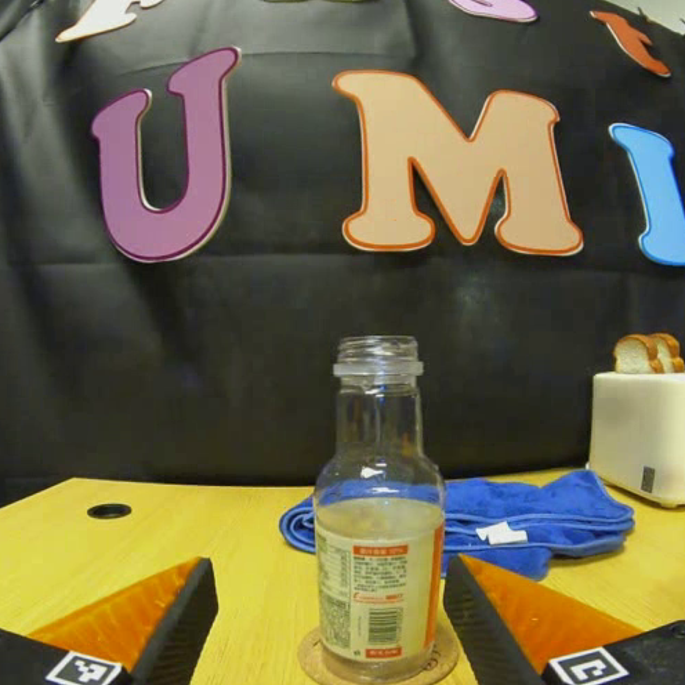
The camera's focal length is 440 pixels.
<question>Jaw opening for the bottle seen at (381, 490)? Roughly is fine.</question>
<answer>roughly 2 in</answer>
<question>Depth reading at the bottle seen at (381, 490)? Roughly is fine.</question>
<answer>roughly 7 in</answer>
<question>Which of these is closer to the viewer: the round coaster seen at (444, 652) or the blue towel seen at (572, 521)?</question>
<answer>the round coaster</answer>
